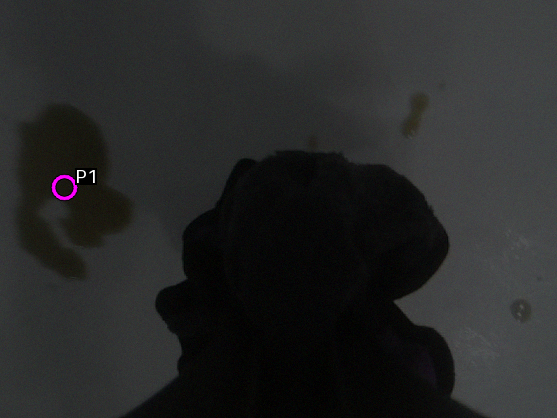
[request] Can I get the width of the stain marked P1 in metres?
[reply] 0.046m
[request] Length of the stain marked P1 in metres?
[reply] 0.078m
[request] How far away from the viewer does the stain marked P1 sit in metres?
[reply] 0.197m
